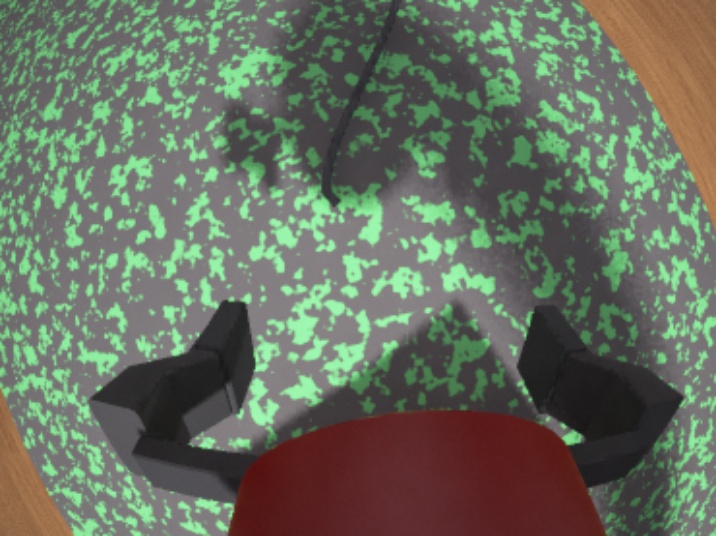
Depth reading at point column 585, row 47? It's about 8.0in away.
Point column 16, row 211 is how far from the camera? It's roughly 8.3in from the lens.
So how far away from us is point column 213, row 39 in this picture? It's about 8.4in away.
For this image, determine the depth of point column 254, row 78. The depth is 8.2in.
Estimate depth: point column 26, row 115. Depth: 8.5in.
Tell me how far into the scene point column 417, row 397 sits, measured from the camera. The depth is 7.7in.
